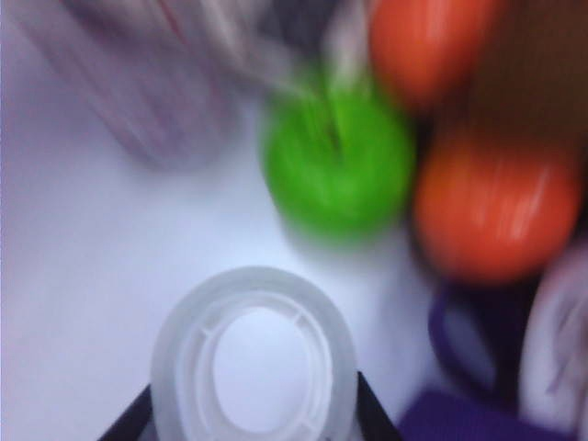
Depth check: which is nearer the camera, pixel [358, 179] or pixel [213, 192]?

pixel [358, 179]

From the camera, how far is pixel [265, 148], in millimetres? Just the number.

232

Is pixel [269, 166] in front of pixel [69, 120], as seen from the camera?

yes

